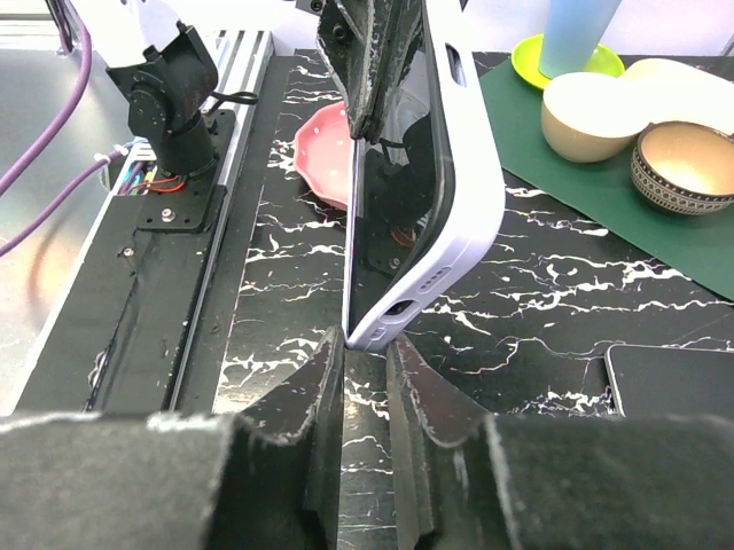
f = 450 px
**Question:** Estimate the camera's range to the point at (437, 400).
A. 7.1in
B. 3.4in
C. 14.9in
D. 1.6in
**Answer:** B

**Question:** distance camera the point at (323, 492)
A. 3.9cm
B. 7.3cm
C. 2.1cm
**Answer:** B

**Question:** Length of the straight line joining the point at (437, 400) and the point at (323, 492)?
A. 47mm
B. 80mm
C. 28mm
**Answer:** C

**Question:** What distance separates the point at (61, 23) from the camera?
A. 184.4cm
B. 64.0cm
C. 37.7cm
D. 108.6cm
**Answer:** B

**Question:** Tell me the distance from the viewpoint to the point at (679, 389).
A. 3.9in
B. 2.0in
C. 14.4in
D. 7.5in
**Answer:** C

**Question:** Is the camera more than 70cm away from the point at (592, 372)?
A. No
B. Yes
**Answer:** A

